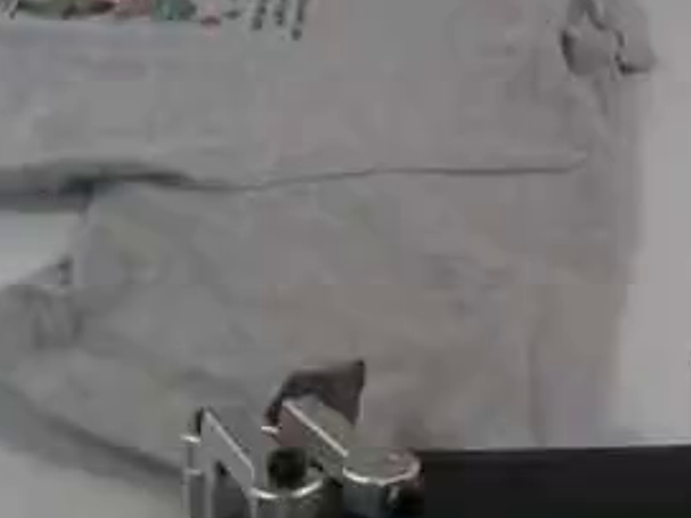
Seen from the camera, of pixel (95, 128) and the grey cloth at (328, 288) the further one is pixel (95, 128).
Of the pair pixel (476, 29) and pixel (389, 204), the one farther out is pixel (476, 29).
The distance from the camera to pixel (204, 318) is 10.5 in.
